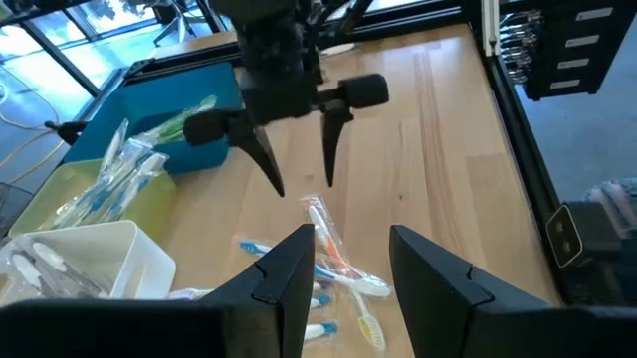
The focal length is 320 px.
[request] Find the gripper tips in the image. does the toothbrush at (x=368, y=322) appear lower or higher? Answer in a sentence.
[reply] In the image, the toothbrush at (x=368, y=322) appears lower than the gripper tips.
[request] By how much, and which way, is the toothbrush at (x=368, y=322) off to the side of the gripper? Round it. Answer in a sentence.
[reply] The lateral move that lines the hand up with the toothbrush at (x=368, y=322) is 3 cm right.
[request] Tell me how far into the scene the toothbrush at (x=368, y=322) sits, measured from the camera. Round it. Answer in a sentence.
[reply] The camera sees the toothbrush at (x=368, y=322) at a depth of 29 cm.
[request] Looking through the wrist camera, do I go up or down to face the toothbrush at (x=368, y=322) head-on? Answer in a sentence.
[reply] As shown by the wrist cam, the gripper reaches the toothbrush at (x=368, y=322) in aim by moving down.
